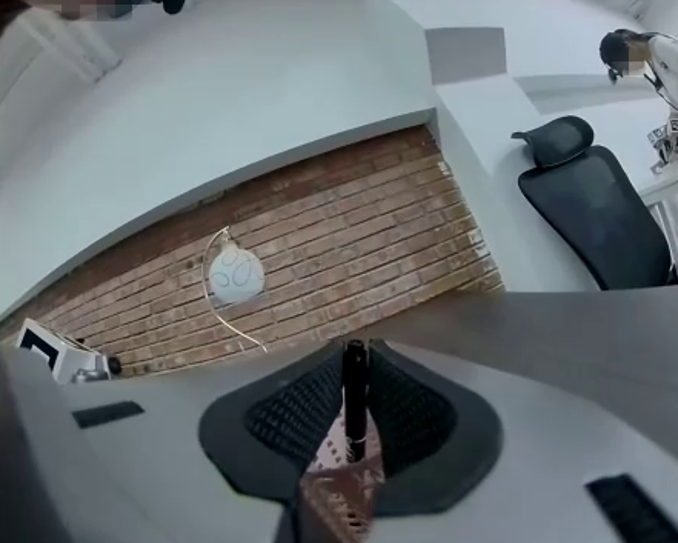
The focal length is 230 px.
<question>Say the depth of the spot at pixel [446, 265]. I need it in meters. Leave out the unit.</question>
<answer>0.809</answer>
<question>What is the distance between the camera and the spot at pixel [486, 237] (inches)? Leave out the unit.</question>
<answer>30.7</answer>
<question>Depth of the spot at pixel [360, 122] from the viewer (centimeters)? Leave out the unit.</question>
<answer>73.2</answer>
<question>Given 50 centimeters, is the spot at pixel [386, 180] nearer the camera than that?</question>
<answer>no</answer>
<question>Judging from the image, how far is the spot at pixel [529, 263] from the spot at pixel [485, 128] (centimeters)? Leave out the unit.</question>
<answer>50.0</answer>
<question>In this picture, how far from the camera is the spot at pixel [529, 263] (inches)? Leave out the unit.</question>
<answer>23.6</answer>
